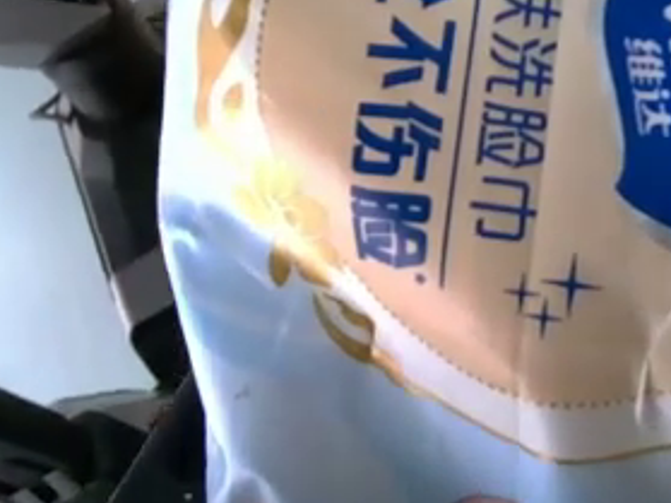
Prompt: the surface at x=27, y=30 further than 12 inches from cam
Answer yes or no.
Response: Yes

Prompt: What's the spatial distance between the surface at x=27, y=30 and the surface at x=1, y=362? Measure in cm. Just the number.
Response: 168.5

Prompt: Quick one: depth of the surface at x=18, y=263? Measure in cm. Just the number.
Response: 222.5

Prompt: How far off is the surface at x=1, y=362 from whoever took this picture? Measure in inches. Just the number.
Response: 81.1

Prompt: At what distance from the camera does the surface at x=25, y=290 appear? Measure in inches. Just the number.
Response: 85.5

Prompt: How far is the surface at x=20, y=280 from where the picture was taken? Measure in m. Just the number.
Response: 2.191

